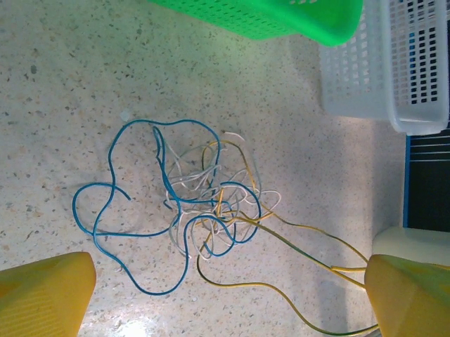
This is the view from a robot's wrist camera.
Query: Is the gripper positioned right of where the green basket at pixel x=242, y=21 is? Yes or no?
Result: no
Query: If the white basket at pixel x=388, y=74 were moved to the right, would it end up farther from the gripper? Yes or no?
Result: yes
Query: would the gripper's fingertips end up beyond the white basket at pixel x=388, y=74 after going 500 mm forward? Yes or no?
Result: yes
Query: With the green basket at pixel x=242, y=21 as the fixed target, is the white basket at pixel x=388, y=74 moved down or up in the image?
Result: up
